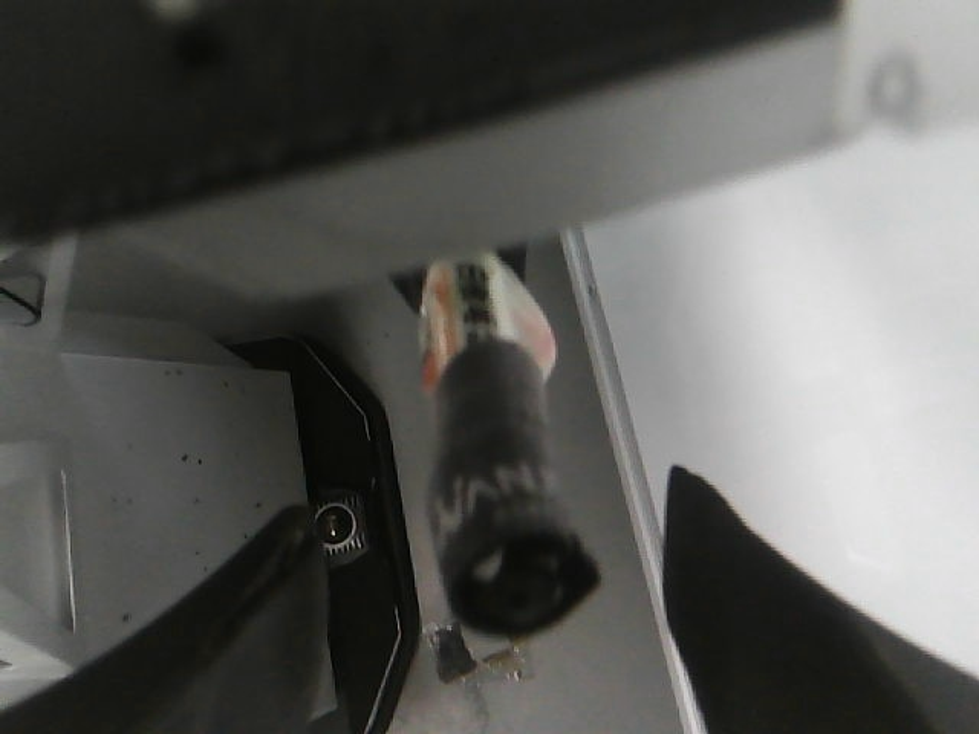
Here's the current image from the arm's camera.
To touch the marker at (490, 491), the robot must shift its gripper 0.1 inches to the left, 0.3 inches up and 0.3 inches forward.
